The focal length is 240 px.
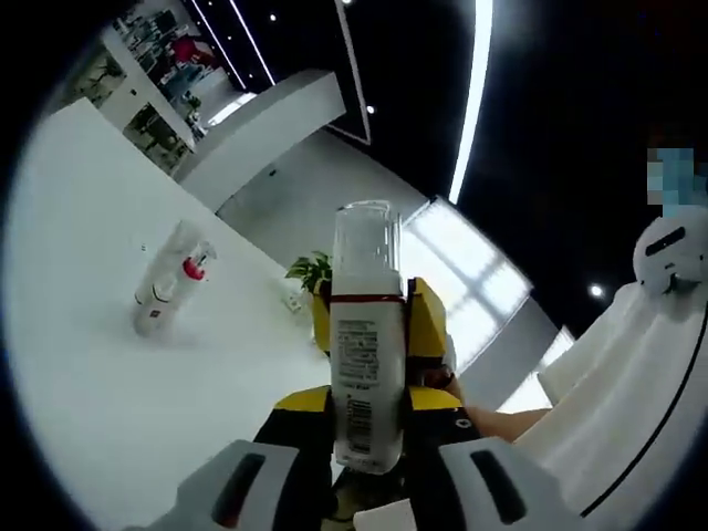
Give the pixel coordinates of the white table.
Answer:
(99, 376)

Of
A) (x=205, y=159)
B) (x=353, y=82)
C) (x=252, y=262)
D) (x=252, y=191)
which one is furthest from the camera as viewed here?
(x=252, y=191)

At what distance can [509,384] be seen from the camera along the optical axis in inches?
85.48

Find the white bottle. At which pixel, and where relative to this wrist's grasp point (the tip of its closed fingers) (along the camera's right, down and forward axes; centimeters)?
[364,355], offset (0.2, -2.0, -3.4)

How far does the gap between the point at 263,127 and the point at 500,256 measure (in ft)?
10.582

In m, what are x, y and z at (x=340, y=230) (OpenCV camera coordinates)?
(-0.011, -0.022, 0.103)

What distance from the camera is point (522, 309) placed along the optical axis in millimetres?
2398

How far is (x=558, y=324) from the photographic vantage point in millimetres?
2274

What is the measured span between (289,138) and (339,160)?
972 millimetres

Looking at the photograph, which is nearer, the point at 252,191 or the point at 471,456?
the point at 471,456

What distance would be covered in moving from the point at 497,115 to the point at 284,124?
7.424 ft

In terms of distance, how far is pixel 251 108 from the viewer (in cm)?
193.8

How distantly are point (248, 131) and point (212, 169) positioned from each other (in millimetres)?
581

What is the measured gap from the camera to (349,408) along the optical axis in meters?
0.089

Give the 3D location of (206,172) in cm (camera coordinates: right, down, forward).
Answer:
(-175.3, -119.5, 194.5)

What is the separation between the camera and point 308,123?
7.758 feet

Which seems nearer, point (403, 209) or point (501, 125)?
point (501, 125)

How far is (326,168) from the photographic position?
315.7cm

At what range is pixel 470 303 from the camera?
2486mm
